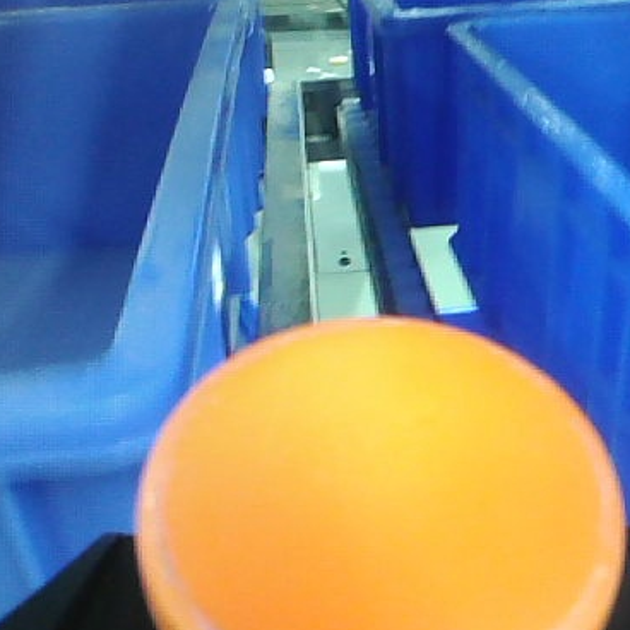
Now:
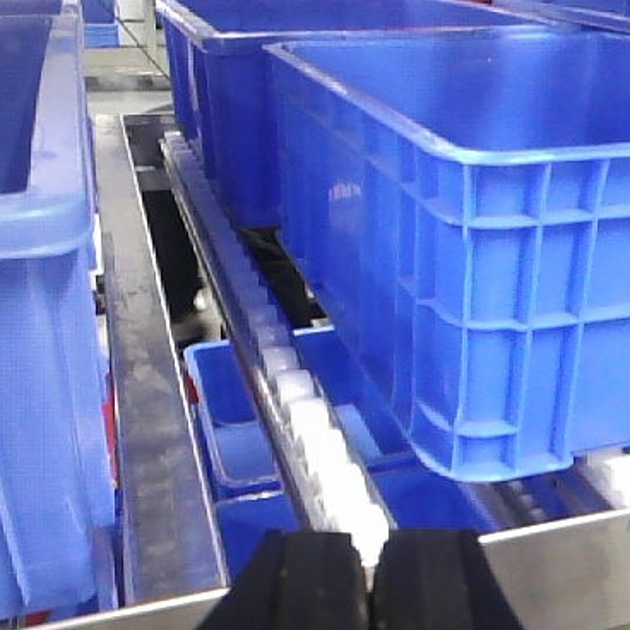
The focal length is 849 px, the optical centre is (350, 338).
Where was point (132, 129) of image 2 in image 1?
[310, 95]
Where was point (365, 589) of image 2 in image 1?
on the gripper
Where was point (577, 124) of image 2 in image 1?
out of view
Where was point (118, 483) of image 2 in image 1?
hidden
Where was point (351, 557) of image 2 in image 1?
on the gripper
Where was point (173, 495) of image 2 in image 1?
out of view
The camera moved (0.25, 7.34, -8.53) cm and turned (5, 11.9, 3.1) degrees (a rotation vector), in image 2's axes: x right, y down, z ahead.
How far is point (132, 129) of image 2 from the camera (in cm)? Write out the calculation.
Match in image 1: (310, 95)
Lens distortion: small
Corrected for the turn = (310, 95) rotated by (-5, -11.9, -3.1) degrees = (120, 174)
Disparity in y = 174 - 129 = 45 px
Pixels from centre = 174 - 338 = -164 px
Depth = (focal length * move down - pixels from centre * move ahead) / disparity = (849 * 7.34 - (-164) * (-8.53)) / 45 = (6231.66 - 1398.92) / 45 = 4832.74 / 45 = 107.4 cm
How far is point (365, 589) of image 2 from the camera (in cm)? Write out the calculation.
Match in image 1: it moves with the camera, so can't triangulate
Depth ≈ 10.2 cm
